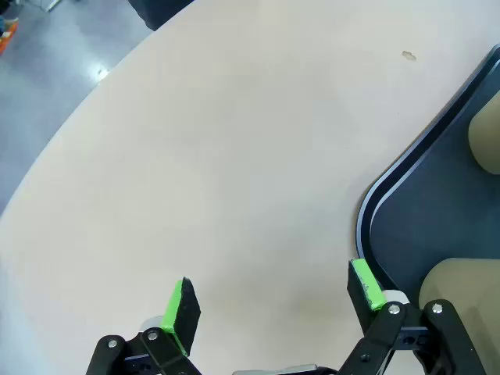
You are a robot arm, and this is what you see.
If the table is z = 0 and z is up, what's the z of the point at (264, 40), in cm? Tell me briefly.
Measured up from the table, the point at (264, 40) is at 0.0 centimeters.

